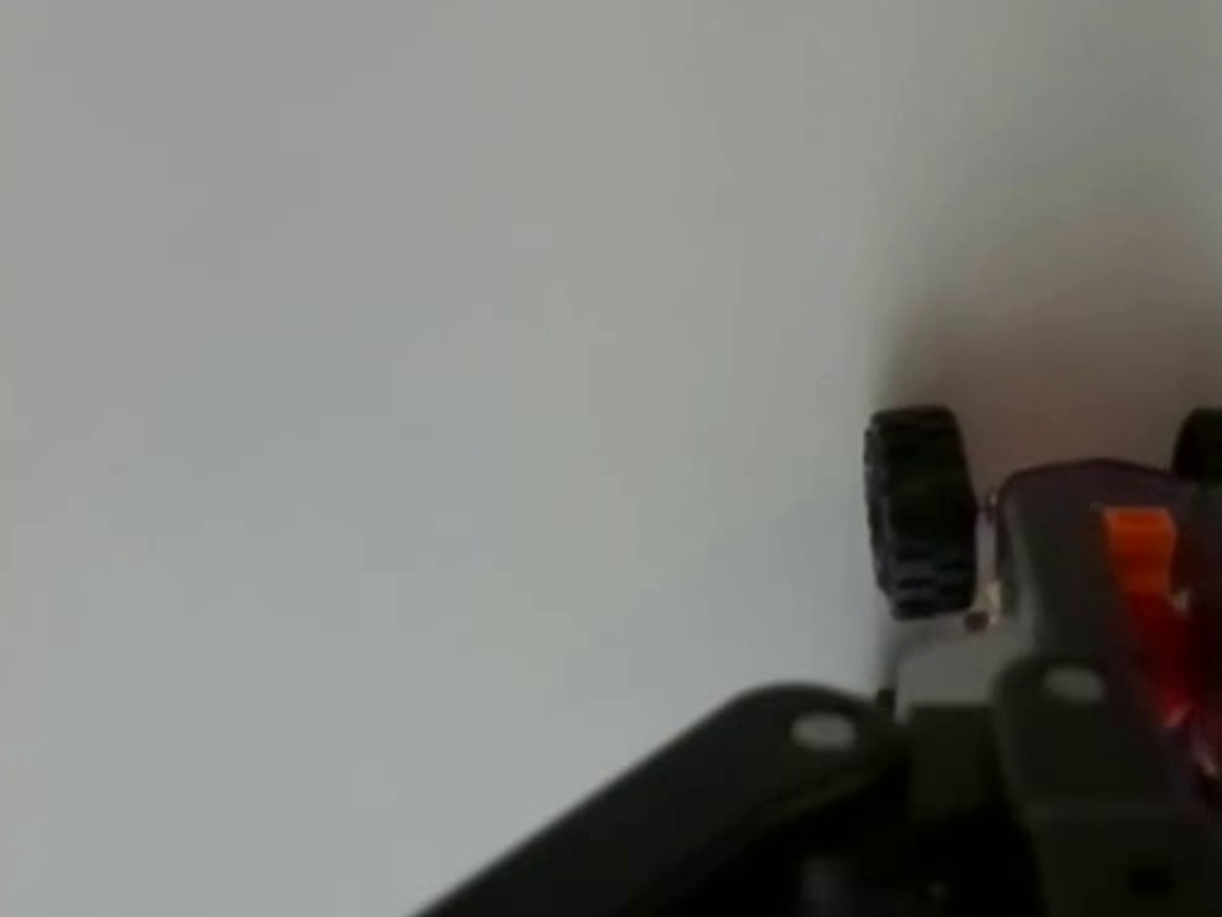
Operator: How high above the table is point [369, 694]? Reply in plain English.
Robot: It's 0.0 cm up.
